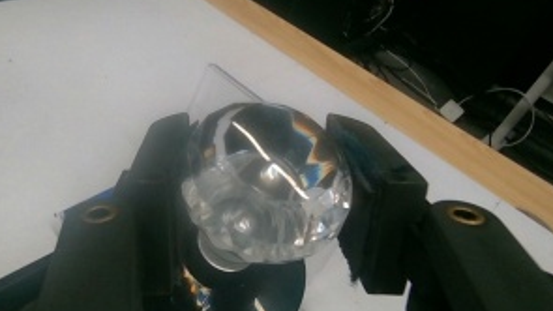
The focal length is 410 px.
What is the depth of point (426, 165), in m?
0.373
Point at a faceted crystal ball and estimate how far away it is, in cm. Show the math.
Pixel: (267, 184)
Opposite edges: (184, 183), (349, 183)
Apparent size = 349 − 184 = 165 px
True size ≈ 3.4 cm
Distance from the camera = focal length × true size / apparent size = 410 × 3.4 / 165 = 8.4 cm
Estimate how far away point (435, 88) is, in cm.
179.1
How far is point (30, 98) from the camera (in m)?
0.362
